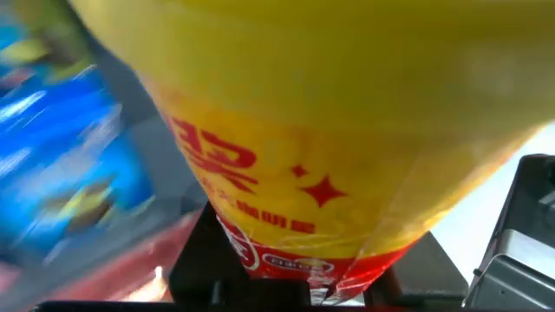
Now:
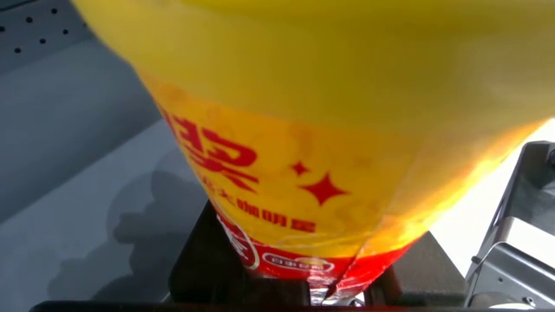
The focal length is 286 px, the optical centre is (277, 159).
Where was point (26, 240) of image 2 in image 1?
[163, 131]
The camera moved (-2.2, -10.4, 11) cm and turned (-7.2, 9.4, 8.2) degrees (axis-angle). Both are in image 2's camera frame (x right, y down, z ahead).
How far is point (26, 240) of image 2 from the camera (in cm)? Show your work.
Match in image 1: (163, 131)
Lens distortion: small
Corrected for the turn = (163, 131) rotated by (7.2, -9.4, -8.2) degrees = (96, 112)
Parallax in y = 112 − 240 = -128 px
Pixels from centre = 112 − 159 = -47 px
Depth = (focal length × move down − pixels from centre × move ahead) ÷ parallax = (286 × (-10.4) − (-47) × 11) ÷ (-128) = (-2974.4 − (-517)) ÷ (-128) = -2457.4 ÷ (-128) = 19.2 cm
